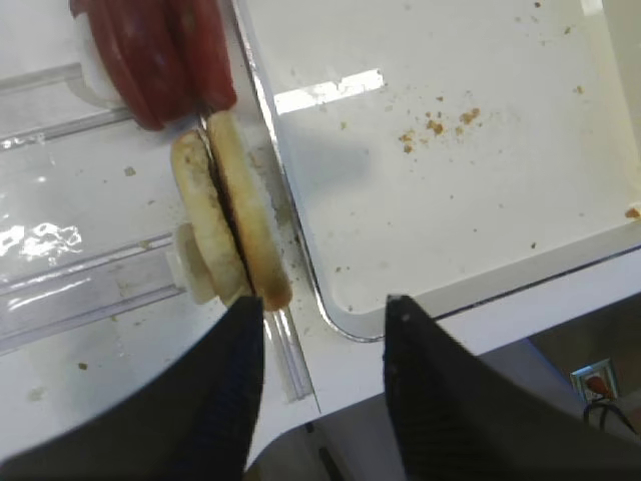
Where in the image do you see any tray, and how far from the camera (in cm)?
[331, 312], 29.3 cm
